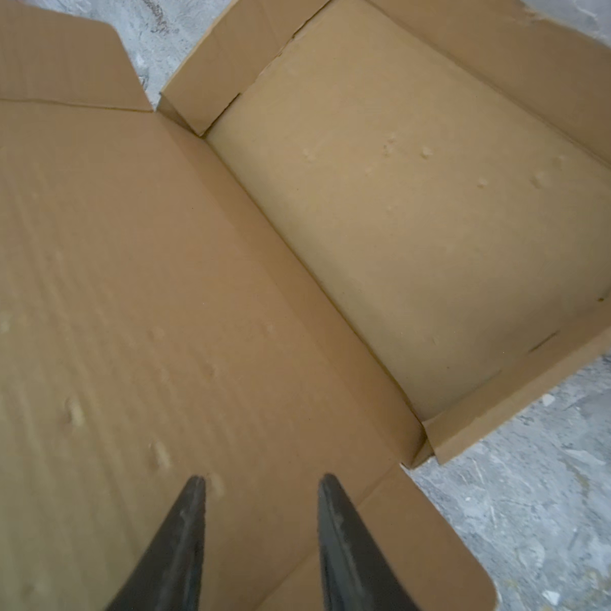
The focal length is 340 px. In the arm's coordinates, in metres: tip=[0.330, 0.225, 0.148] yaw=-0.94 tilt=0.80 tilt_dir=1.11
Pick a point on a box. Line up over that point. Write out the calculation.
Box: at (105, 304)
Spot straight below the gripper: (348, 429)
Offset right in the picture: about -0.064 m
Offset up in the picture: about 0.057 m
Picture right, in the arm's axes = (cos(yaw), sin(yaw)) = (cos(-0.94), sin(-0.94)) = (0.590, -0.808)
Picture up, in the arm's axes = (-sin(yaw), cos(yaw)) = (0.808, 0.590)
Move = offset right * picture right + offset up * picture up = -0.064 * (0.590, -0.808) + 0.057 * (0.808, 0.590) = (0.008, 0.085) m
Goal = tip + move = (0.330, 0.225) + (0.008, 0.085) = (0.338, 0.310) m
Length of the move = sqrt(0.008^2 + 0.085^2) = 0.085 m
Already lined up (within 0.02 m)? 0.085 >= 0.02, so no
